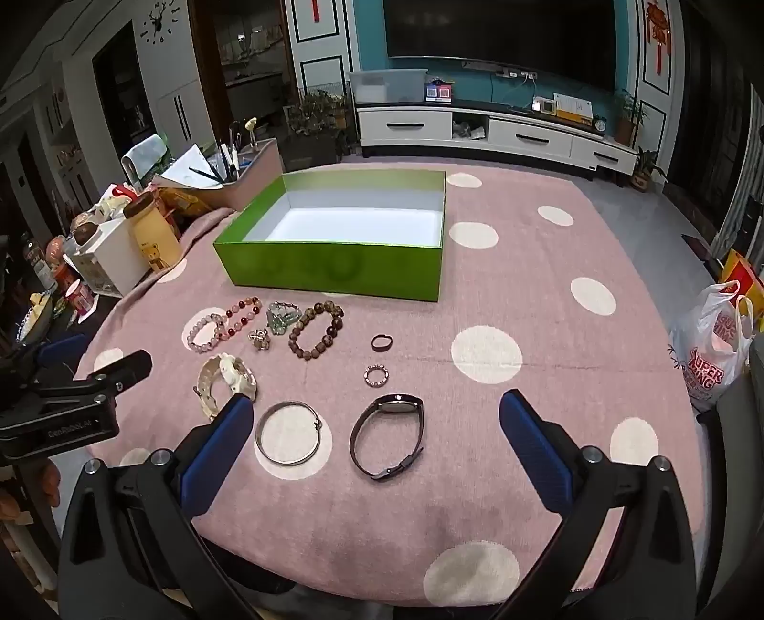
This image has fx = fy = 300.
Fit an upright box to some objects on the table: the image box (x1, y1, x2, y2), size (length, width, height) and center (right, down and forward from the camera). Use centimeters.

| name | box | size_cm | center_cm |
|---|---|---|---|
| black fitness tracker | [349, 394, 424, 481] | [6.4, 6.0, 2.9] | [0.3, 10.1, 21.3] |

